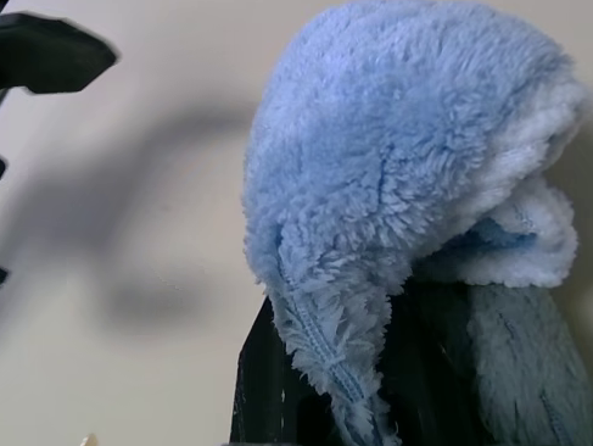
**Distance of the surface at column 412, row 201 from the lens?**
2.8 in

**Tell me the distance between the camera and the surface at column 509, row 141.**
2.9 in

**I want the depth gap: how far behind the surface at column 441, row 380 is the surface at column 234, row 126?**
4.9 in

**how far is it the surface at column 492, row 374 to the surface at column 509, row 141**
1.7 in

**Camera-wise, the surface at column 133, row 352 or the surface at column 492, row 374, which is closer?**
the surface at column 492, row 374

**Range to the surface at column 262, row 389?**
3.1 in

